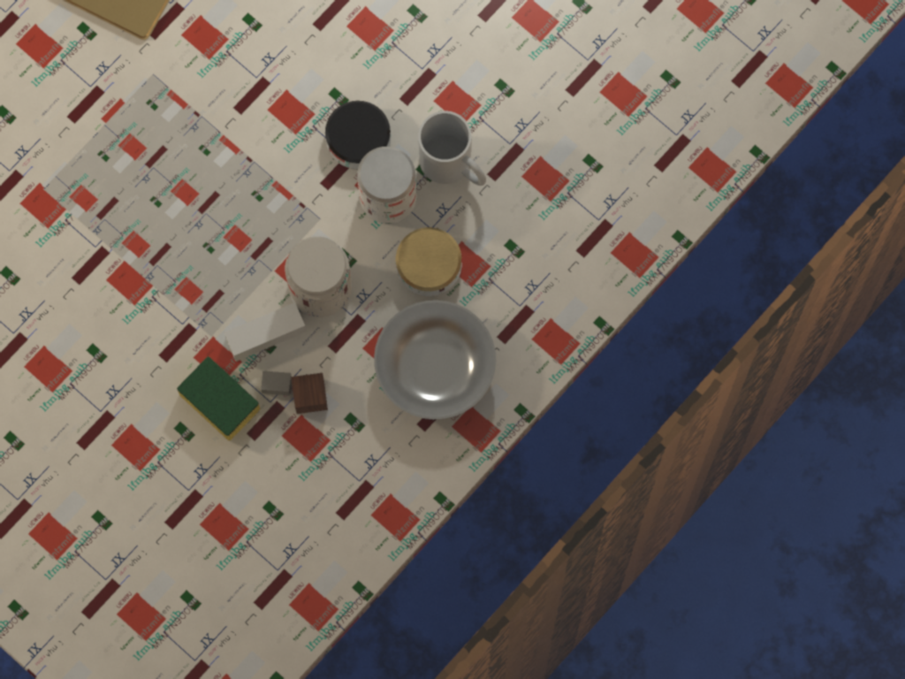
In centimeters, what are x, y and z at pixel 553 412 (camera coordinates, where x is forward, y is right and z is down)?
(496.4, 15.5, 11.2)

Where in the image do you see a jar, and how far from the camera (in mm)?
(318, 276), 4066 mm

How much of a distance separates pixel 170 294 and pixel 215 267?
2.69 inches

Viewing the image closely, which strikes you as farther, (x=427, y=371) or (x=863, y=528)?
(x=863, y=528)

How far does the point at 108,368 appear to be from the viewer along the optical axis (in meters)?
4.162

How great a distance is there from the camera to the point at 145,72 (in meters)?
4.252

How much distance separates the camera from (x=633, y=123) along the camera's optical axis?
13.891 ft

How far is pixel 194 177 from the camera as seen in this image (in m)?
4.219

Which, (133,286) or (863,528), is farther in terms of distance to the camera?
(863,528)

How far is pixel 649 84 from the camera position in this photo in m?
4.246

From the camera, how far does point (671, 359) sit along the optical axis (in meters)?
4.983

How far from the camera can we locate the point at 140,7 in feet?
13.975

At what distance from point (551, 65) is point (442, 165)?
0.756ft

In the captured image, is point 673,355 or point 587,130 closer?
point 587,130

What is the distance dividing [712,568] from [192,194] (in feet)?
3.752

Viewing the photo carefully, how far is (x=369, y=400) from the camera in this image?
13.619 feet

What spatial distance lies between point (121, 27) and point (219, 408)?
0.535 meters

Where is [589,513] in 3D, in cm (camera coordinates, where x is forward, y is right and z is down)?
(372.8, 15.8, 20.0)
